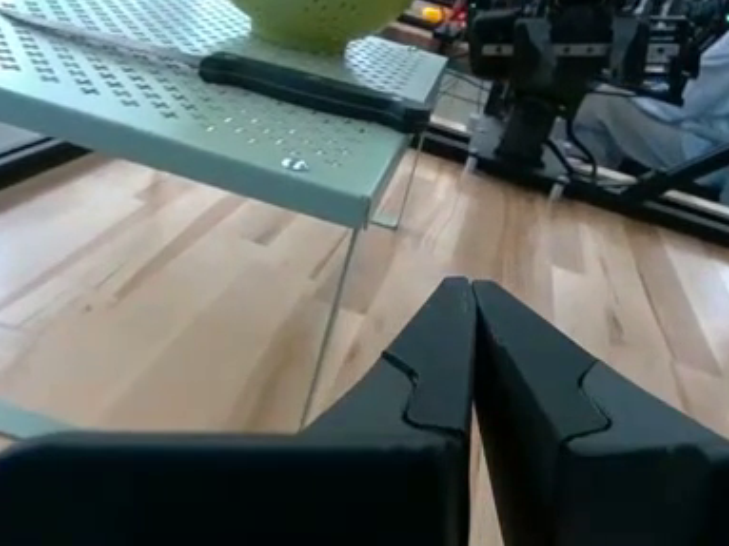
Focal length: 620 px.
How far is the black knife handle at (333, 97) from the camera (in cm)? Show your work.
Real size ≈ 10.4 cm
Edges: (200, 64), (429, 121)
Apparent size = √((429 − 200)² + (121 − 64)²) = 236 px
Depth = focal length × real size / apparent size = 620 × 10.4 / 236 = 27.3 cm
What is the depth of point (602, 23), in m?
0.535
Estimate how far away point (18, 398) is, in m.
0.276
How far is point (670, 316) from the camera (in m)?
0.525
